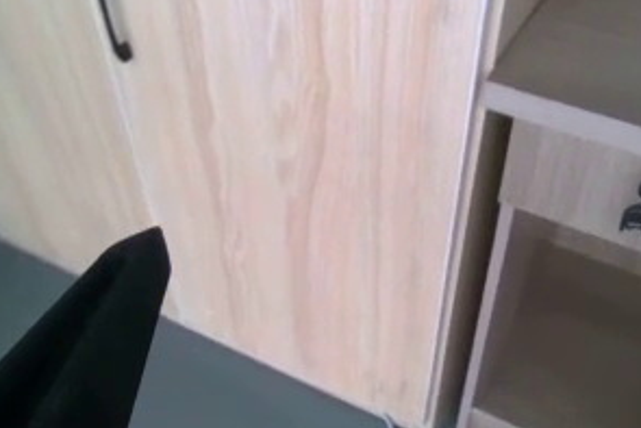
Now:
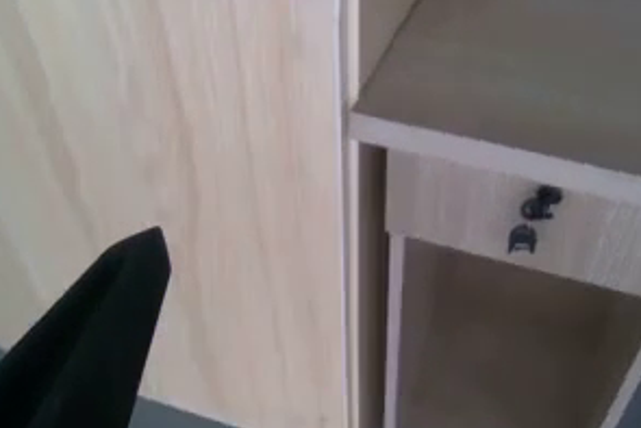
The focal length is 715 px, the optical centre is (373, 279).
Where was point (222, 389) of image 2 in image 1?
[312, 346]
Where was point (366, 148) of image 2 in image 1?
[492, 117]
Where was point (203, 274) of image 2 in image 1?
[314, 229]
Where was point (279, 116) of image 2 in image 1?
[415, 78]
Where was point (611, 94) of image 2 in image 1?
out of view
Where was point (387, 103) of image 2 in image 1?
[519, 75]
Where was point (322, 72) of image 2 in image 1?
[464, 39]
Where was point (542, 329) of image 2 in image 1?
[626, 329]
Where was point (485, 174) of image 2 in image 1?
[607, 152]
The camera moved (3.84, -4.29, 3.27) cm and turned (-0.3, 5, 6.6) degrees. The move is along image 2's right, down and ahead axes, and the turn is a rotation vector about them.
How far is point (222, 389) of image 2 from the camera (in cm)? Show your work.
In image 1: (312, 346)
Lens distortion: small
Without the rotation = (312, 346) rotated by (0.3, -5, -6.6) degrees = (257, 353)
Parallax in y = 353 − 389 = -36 px
Pixels from centre = 353 − 279 = 74 px
Depth = (focal length × move down − pixels from centre × move ahead) / parallax = (715 × (-4.29) − 74 × 3.27) / (-36) = (-3067.35 − 241.98) / (-36) = -3309.33 / (-36) = 91.9 cm
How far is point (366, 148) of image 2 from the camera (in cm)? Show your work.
In image 1: (492, 117)
Lens distortion: small
Without the rotation = (492, 117) rotated by (0.3, -5, -6.6) degrees = (410, 106)
Parallax in x = 410 − 366 = 44 px
Pixels from centre = 410 − 373 = 37 px
Depth = (focal length × move right − pixels from centre × move ahead) / parallax = (715 × 3.84 − 37 × 3.27) / 44 = (2745.6 − 120.99) / 44 = 2624.61 / 44 = 59.7 cm
